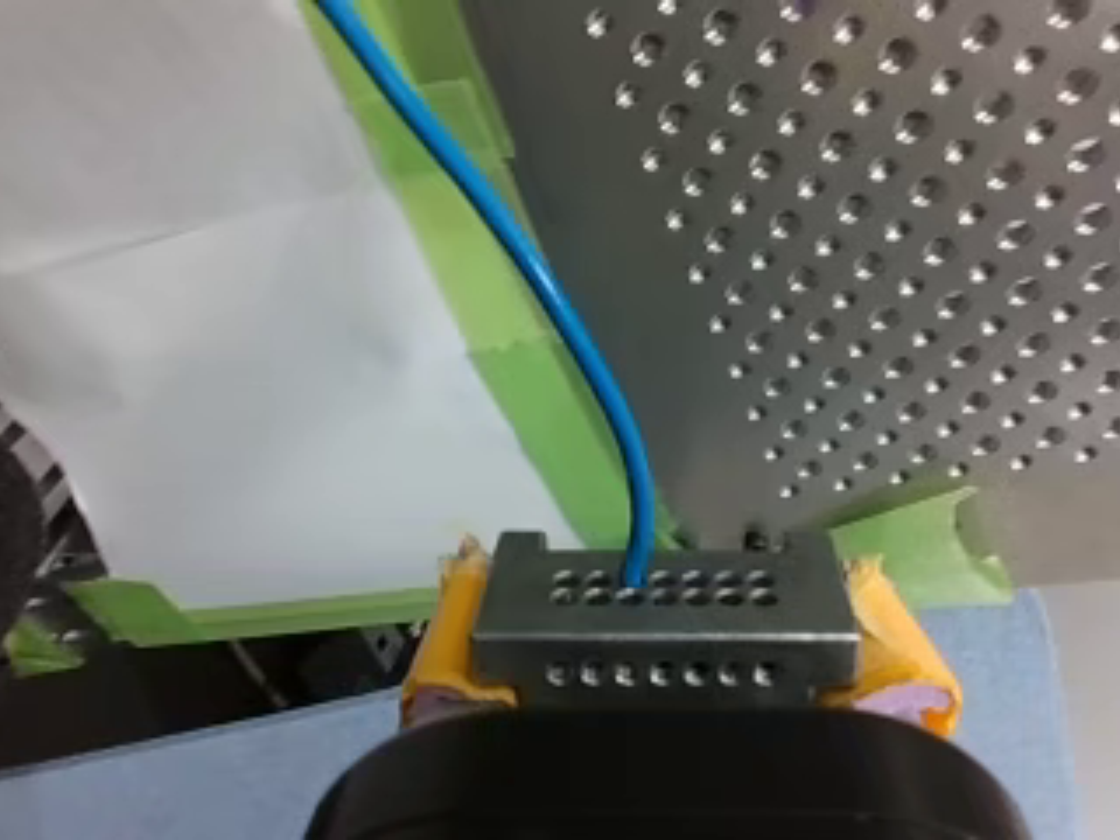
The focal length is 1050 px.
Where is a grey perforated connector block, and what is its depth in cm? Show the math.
Pixel: (729, 635)
Edge pixels: (481, 619), (852, 619)
Size in pixels = 852 - 481 = 371 px
Physical size: about 3.8 cm
Depth = focal length * physical size / size in pixels = 1050 * 3.8 / 371 = 10.8 cm
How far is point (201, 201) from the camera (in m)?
0.350
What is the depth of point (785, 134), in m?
0.288
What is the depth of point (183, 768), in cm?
50.9
